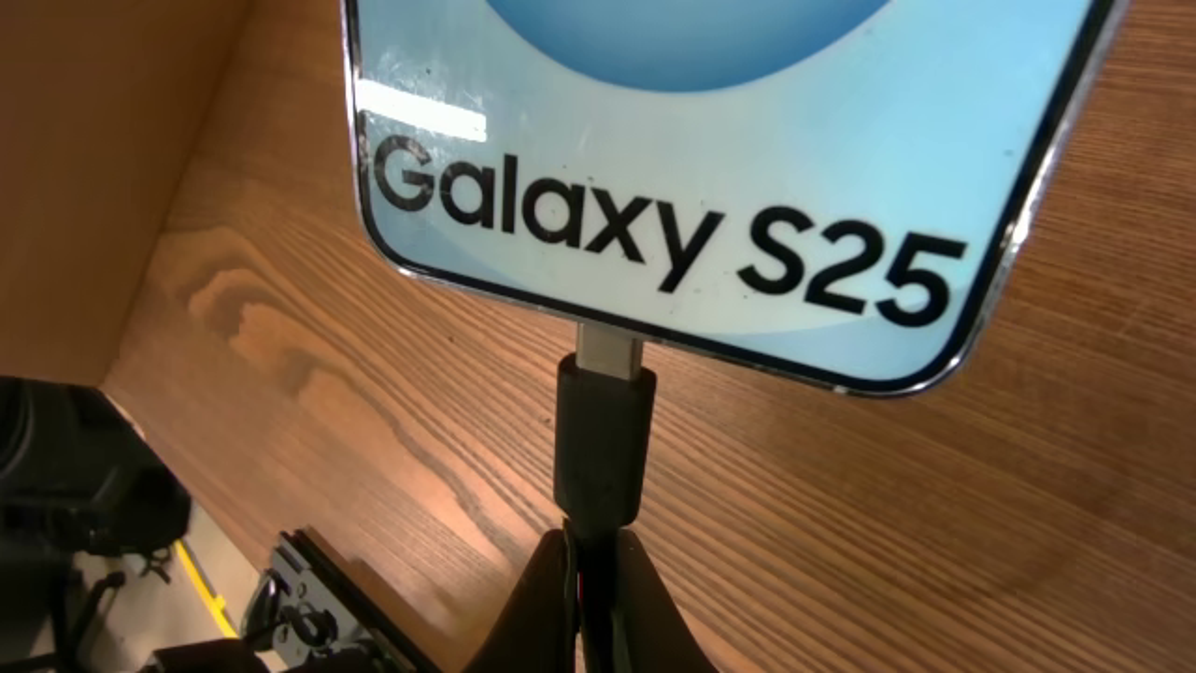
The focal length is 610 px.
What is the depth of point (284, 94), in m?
0.598
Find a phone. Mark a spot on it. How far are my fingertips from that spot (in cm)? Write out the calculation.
Where the fingertips would meet: pixel (591, 557), depth ≈ 9.5 cm
Phone: pixel (729, 176), depth ≈ 5.8 cm
Ahead = object depth - fingertip depth = 5.8 - 9.5 = -3.7 cm
Right of the fingertips ≈ 1.3 cm
Down from the fingertips ≈ -5.0 cm
Total distance = √(ahead² + right² + down²) = √((-3.7)² + 1.3² + (-5.0)²) = 6.4 cm
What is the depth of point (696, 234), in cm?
6.1
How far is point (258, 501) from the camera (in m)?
0.521
